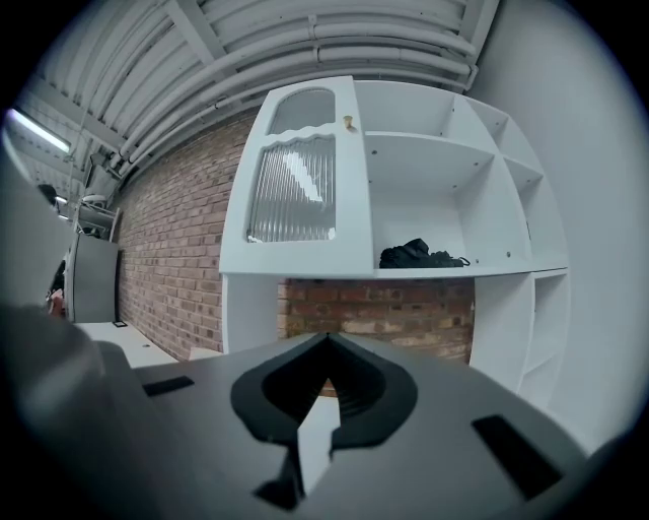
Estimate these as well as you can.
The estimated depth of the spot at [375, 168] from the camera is 40.1 cm.
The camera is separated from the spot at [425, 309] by 50.2 cm.
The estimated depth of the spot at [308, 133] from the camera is 29.2 cm.
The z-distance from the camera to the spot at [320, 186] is 27.5 cm.
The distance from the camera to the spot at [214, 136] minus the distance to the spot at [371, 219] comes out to 60.0 cm.
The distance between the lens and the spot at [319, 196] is 27.3 cm.
